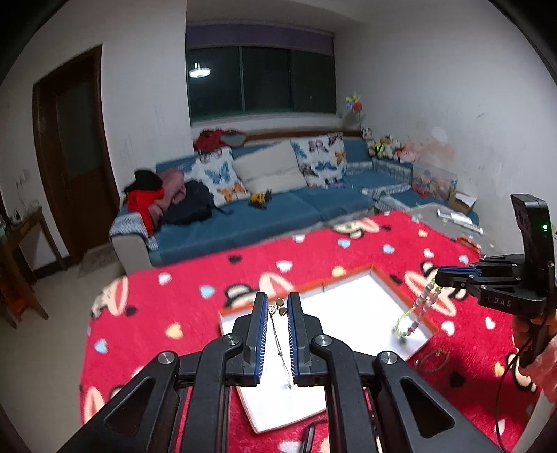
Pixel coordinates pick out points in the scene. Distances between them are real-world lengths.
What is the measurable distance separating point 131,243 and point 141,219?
160mm

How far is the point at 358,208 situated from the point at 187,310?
146.7cm

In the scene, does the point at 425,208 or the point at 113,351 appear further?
the point at 425,208

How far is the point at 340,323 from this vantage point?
1.046ft

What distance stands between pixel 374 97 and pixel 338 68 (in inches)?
33.16

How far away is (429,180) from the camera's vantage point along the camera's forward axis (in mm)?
1517

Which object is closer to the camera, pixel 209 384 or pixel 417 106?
pixel 209 384

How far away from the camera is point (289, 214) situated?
1.376 metres

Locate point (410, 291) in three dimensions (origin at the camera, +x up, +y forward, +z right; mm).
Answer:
(-99, 366, 265)

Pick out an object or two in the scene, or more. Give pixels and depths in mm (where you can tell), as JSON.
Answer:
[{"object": "white box", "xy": [348, 314], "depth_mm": 334}, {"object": "thin silver necklace", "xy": [280, 309]}, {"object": "pastel beaded string", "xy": [423, 307]}, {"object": "blue sofa", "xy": [279, 209], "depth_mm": 1444}]

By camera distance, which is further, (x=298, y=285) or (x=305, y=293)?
(x=298, y=285)

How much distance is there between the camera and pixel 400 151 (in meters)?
1.884

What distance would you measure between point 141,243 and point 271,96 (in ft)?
7.688

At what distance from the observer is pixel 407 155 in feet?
5.939

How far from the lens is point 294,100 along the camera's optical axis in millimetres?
2370

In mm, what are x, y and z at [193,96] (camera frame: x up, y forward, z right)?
(1678, 1888, -982)

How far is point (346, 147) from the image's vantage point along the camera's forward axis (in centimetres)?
206.9

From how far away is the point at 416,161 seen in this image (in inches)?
64.35
